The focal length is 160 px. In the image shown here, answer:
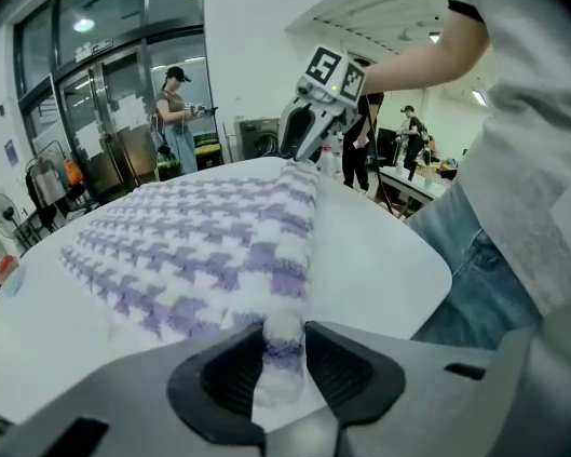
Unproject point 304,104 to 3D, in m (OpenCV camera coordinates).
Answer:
(0.035, -0.220, 0.253)

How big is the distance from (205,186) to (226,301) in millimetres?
283

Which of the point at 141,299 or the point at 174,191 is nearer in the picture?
the point at 141,299

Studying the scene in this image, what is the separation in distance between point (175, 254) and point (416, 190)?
5.252ft

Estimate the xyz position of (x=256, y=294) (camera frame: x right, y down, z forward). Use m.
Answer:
(-0.022, 0.049, 0.114)

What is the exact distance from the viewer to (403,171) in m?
1.340

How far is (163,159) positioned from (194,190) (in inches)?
100.42

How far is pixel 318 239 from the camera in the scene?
18.8 cm

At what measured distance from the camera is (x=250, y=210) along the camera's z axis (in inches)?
9.10

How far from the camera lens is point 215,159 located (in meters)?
2.300

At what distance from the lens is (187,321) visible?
0.336 feet

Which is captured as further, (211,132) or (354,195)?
(211,132)

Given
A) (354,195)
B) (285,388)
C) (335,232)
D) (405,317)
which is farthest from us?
(354,195)

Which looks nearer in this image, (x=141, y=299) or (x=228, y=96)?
(x=141, y=299)

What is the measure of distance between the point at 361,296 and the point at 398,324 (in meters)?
0.039

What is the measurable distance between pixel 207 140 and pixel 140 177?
1414 mm

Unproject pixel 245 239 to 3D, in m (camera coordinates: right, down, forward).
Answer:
(-0.045, 0.012, 0.179)

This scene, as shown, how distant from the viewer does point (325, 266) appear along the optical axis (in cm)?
15.4

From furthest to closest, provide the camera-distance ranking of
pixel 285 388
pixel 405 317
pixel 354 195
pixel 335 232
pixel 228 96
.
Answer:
pixel 228 96 → pixel 354 195 → pixel 335 232 → pixel 405 317 → pixel 285 388

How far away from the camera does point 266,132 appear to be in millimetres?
2147

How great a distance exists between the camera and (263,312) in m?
0.106

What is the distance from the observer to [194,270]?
5.61 inches

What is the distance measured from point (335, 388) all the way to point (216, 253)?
153 millimetres
